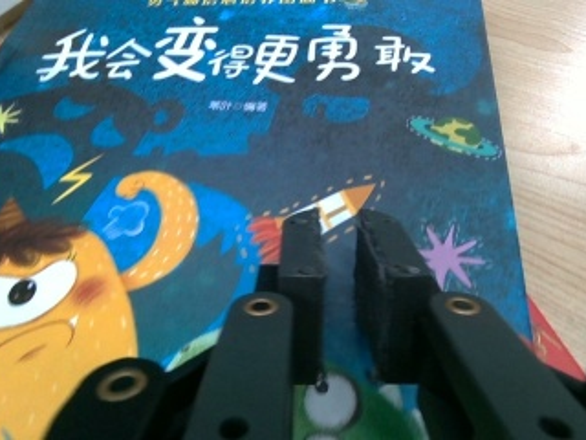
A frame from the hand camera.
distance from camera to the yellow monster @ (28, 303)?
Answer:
0.122m
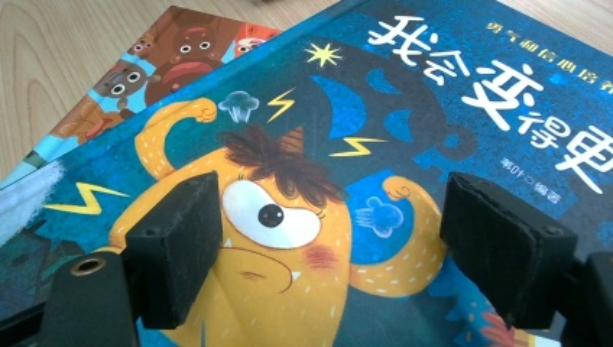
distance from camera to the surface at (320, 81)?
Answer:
0.138m
